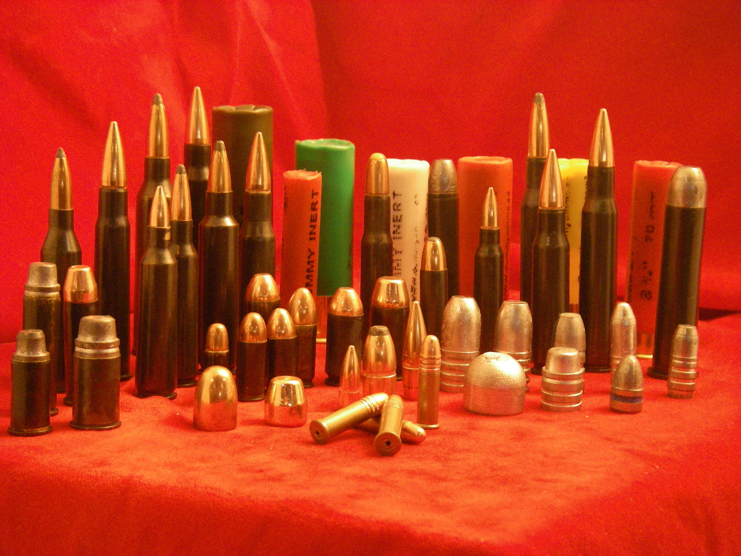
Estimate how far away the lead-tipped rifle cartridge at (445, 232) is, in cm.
58.7
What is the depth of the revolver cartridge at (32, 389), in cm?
46.0
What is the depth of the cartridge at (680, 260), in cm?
55.1
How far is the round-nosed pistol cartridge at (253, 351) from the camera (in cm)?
50.8
